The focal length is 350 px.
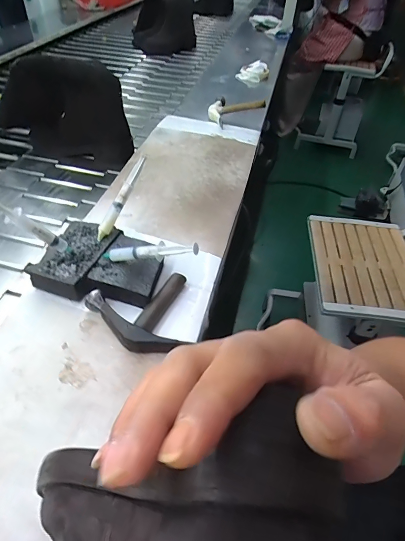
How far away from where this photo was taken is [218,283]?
0.528 meters

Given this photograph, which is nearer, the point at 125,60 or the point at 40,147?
the point at 40,147

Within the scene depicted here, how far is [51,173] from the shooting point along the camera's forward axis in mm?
787

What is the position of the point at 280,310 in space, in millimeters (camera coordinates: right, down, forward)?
(303, 154, 1362)

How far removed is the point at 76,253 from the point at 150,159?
12.12 inches

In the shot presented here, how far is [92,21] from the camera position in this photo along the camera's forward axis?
68.93 inches

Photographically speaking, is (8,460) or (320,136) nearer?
(8,460)

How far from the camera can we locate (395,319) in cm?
84.4

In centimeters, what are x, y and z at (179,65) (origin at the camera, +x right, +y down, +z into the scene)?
(-9.3, -81.8, 142.6)

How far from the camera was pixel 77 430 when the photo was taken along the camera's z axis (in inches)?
14.14

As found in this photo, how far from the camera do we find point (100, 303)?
0.449 meters

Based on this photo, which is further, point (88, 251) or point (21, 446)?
point (88, 251)

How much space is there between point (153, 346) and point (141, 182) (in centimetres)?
36.0

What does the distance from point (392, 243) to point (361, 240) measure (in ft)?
0.292

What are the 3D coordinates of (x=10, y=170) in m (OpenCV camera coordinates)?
(-0.437, -0.226, 0.799)

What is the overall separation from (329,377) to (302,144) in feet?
7.724

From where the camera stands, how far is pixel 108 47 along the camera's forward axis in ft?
5.178

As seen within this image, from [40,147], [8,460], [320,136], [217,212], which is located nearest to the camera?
[8,460]

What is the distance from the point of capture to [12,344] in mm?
422

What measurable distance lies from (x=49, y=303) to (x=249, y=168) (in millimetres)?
509

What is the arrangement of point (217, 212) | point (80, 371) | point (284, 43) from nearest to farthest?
point (80, 371), point (217, 212), point (284, 43)

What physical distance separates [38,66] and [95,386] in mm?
709

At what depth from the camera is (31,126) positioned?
2.864ft
